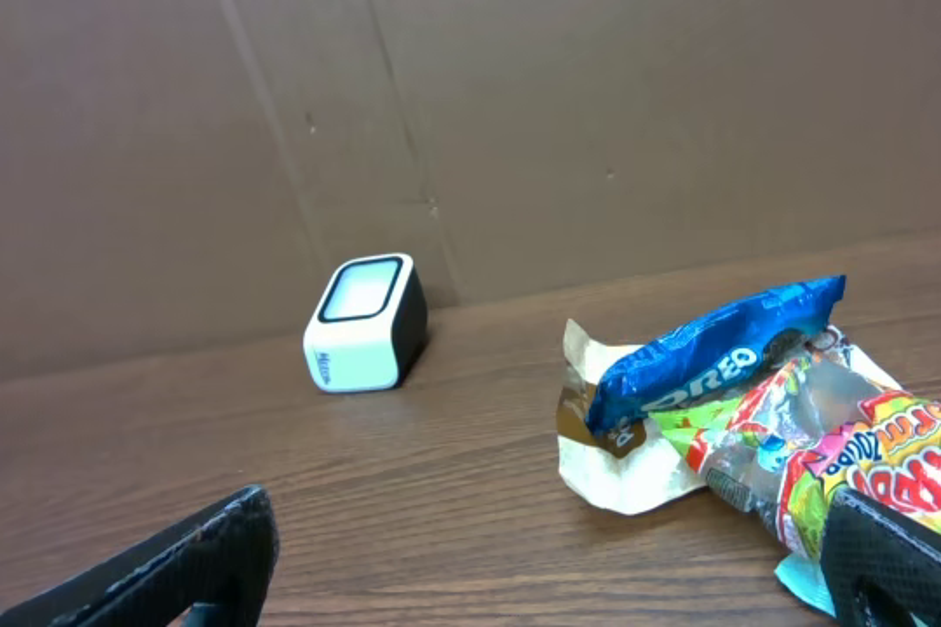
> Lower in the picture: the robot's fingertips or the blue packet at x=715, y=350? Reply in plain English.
The robot's fingertips are lower in the picture.
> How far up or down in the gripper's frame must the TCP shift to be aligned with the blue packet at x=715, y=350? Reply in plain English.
You'd move 9.8 centimetres down.
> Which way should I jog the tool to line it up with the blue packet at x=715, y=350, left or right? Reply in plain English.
Hmm, right.
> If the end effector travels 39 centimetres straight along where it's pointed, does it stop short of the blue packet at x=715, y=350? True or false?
False.
